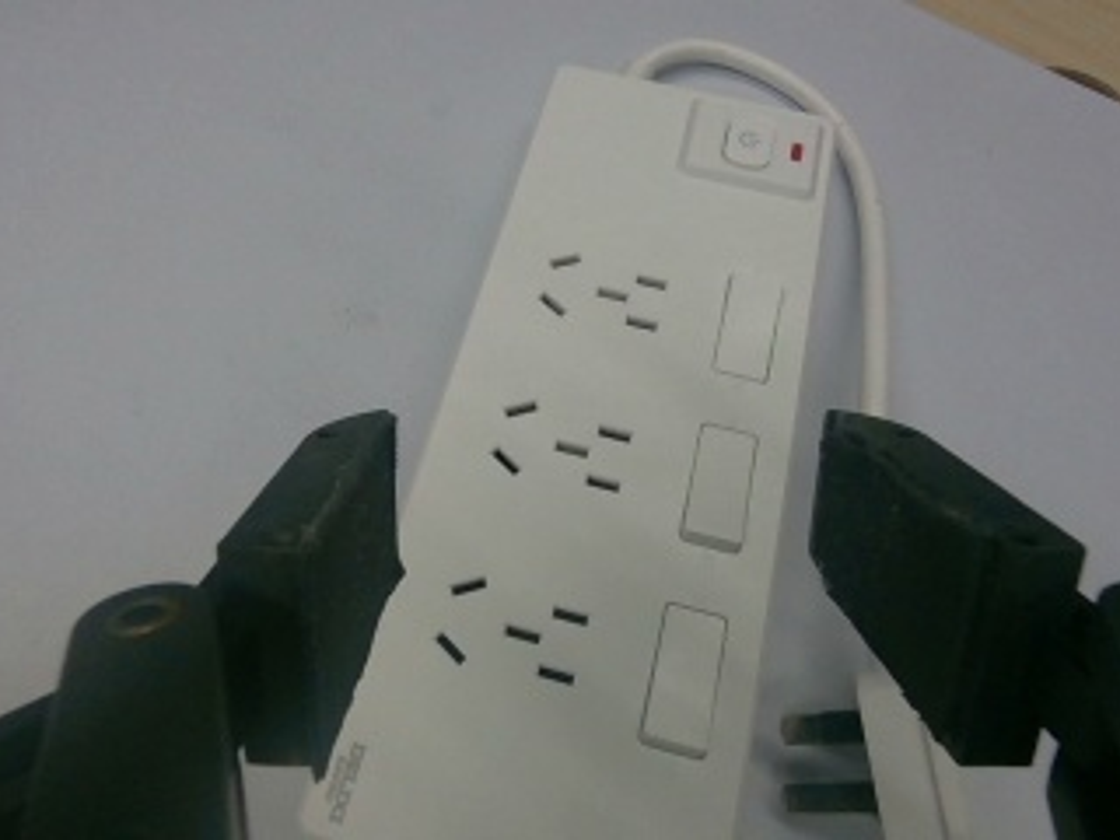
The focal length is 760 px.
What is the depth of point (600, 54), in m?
0.265
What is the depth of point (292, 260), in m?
0.231
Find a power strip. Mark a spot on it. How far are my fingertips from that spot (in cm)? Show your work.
Where the fingertips would meet: pixel (597, 463), depth ~ 11.2 cm
Power strip: pixel (551, 715), depth ~ 15.9 cm
Forward = object depth - fingertip depth = 15.9 - 11.2 = 4.7 cm
Right of the fingertips ~ -0.6 cm
Down from the fingertips ~ 5.6 cm
Total distance = sqrt(forward**2 + right**2 + down**2) = sqrt(4.7**2 + (-0.6)**2 + 5.6**2) = 7.3 cm
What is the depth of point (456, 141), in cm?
24.9
